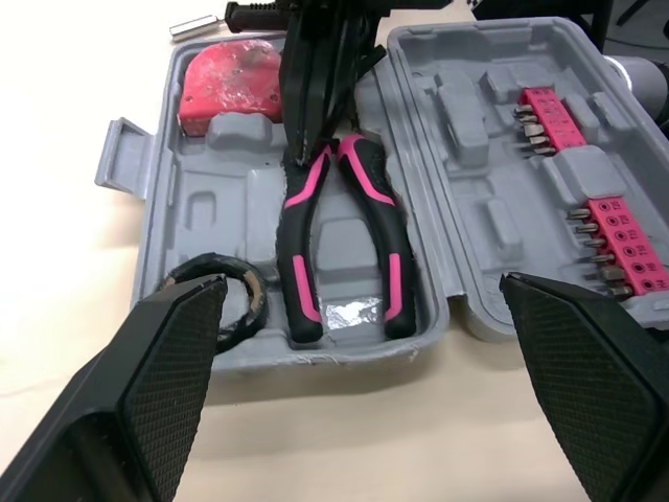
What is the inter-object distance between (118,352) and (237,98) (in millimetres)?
188

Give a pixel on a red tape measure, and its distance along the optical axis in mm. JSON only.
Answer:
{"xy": [232, 84], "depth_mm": 228}

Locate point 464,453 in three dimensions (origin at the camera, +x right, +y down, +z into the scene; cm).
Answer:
(4.7, 7.2, 14.4)

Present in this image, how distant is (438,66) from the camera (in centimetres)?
24.9

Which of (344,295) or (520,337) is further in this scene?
(344,295)

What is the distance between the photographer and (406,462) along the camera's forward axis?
0.143m

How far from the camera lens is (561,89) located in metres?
0.233

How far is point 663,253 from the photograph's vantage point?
17.8 centimetres

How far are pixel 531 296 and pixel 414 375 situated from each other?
80 millimetres

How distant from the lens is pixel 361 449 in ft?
0.478

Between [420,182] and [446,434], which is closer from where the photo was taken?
[446,434]

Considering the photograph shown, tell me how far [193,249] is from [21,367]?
0.085 m

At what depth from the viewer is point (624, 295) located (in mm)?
163

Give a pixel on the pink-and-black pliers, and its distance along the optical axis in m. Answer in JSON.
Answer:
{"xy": [294, 232], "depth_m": 0.173}

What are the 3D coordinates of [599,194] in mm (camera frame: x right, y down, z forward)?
(120, -26, 181)

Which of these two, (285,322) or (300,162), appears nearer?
(285,322)

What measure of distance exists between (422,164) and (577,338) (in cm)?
14.1

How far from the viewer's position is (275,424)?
5.96 inches

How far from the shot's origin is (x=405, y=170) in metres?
0.196
